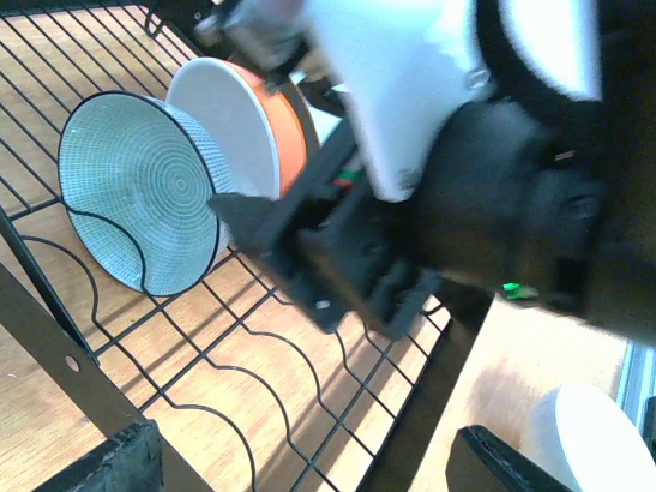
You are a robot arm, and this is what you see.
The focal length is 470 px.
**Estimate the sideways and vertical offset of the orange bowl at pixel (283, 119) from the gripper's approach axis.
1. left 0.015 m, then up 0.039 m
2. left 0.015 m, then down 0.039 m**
1. left 0.015 m, then up 0.039 m

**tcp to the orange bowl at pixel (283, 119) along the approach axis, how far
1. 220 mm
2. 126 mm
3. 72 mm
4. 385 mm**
1. 220 mm

